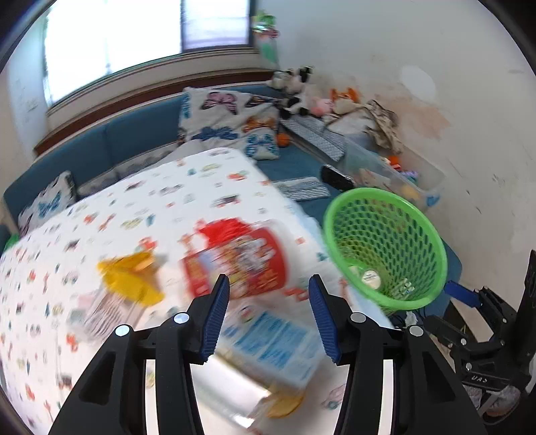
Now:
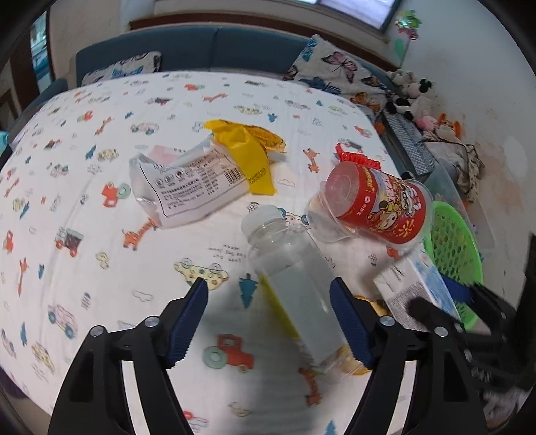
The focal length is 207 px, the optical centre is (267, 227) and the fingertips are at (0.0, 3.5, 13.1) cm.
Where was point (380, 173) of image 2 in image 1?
[210, 252]
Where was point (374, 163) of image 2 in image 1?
[230, 223]
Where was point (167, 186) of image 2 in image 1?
[91, 333]
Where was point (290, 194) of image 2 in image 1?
[176, 292]
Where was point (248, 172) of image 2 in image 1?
[135, 295]
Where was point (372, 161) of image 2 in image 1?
[228, 222]
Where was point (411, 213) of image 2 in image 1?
[264, 266]
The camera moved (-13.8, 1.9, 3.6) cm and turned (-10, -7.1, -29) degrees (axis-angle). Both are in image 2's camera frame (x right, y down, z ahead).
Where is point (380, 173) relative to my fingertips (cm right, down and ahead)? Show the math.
In image 1: (210, 252)
Lens distortion: too large to triangulate
Estimated depth ≈ 17.1 cm
Right of the camera ≈ 10.7 cm
Down from the camera ≈ -5.2 cm
From the fingertips = (right, down, depth) - fingertips = (10.7, -5.2, 17.1) - (0.0, 3.5, 13.1) = (10.7, -8.7, 4.0) cm
Is that point where the fingertips would close? no
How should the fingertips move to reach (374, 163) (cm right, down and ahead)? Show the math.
In image 1: (230, 223)
Lens distortion: too large to triangulate
Estimated depth ≈ 23.9 cm
Right of the camera ≈ 14.1 cm
Down from the camera ≈ -8.6 cm
From the fingertips = (right, down, depth) - fingertips = (14.1, -8.6, 23.9) - (0.0, 3.5, 13.1) = (14.1, -12.1, 10.8) cm
Is that point where the fingertips would close? no
